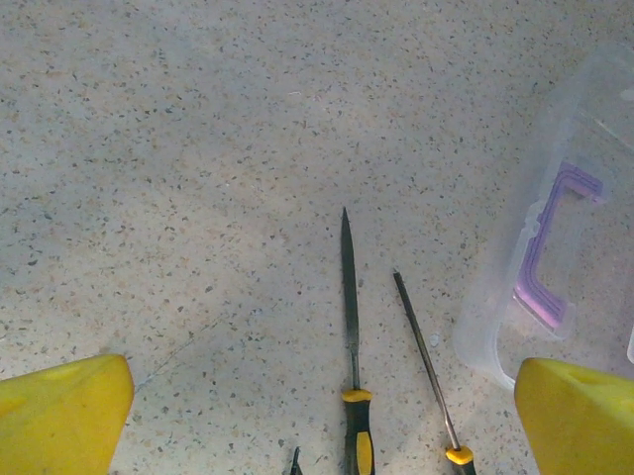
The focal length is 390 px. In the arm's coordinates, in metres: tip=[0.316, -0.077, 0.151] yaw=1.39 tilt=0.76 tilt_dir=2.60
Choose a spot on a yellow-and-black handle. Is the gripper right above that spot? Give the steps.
Yellow-and-black handle: at (360, 447)
Spot straight below the gripper: (246, 347)
Gap right in the picture ≈ 0.064 m
Gap up in the picture ≈ -0.054 m
Picture right, in the arm's axes = (cos(yaw), sin(yaw)) = (cos(1.39), sin(1.39)) = (0.180, 0.984)
Picture up, in the arm's axes = (-sin(yaw), cos(yaw)) = (-0.984, 0.180)
Move = gap right × picture right + gap up × picture up = 0.064 × (0.180, 0.984) + (-0.054) × (-0.984, 0.180) = (0.065, 0.053) m
New position = tip + move = (0.316, -0.077) + (0.065, 0.053) = (0.381, -0.024) m
Length of the move = √(0.065² + 0.053²) = 0.084 m
Lined up (within 0.02 m)? 0.084 ≥ 0.02, so no
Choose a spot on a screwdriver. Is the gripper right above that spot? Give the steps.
Screwdriver: at (459, 454)
Spot straight below the gripper: (246, 347)
Gap right in the picture ≈ 0.130 m
Gap up in the picture ≈ -0.064 m
Picture right, in the arm's axes = (cos(yaw), sin(yaw)) = (cos(1.39), sin(1.39)) = (0.180, 0.984)
Picture up, in the arm's axes = (-sin(yaw), cos(yaw)) = (-0.984, 0.180)
Move = gap right × picture right + gap up × picture up = 0.130 × (0.180, 0.984) + (-0.064) × (-0.984, 0.180) = (0.086, 0.116) m
New position = tip + move = (0.316, -0.077) + (0.086, 0.116) = (0.402, 0.039) m
Length of the move = √(0.086² + 0.116²) = 0.144 m
Lined up (within 0.02 m)? 0.144 ≥ 0.02, so no
